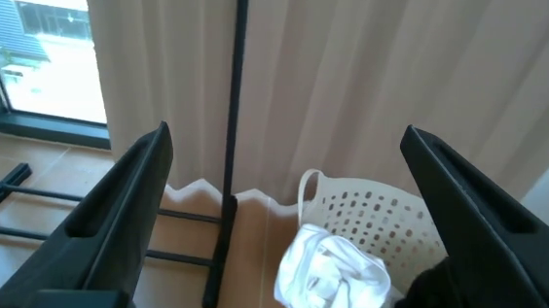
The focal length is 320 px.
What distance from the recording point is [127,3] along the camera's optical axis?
2.852 ft

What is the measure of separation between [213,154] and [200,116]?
5.92 inches

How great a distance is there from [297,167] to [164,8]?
0.695m

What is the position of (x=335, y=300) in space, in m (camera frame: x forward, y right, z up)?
(0.686, 0.131, -0.319)

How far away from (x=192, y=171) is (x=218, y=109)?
0.962 feet

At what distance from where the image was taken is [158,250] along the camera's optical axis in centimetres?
114.1

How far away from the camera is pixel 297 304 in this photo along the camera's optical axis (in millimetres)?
701

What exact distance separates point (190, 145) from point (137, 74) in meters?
0.297

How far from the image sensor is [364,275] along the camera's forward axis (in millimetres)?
727

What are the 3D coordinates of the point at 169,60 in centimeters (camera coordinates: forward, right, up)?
(94.8, -32.1, 28.6)

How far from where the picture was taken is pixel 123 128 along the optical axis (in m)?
1.046

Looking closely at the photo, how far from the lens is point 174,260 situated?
1124 millimetres

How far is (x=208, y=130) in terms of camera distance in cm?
109.0

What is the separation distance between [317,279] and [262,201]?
59.4 centimetres

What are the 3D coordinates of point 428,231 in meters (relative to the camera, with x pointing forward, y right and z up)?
(0.938, 0.454, -0.230)

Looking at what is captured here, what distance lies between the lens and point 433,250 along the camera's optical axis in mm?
933

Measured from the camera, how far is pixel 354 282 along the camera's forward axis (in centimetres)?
71.2

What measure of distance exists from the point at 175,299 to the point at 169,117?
1.980 ft
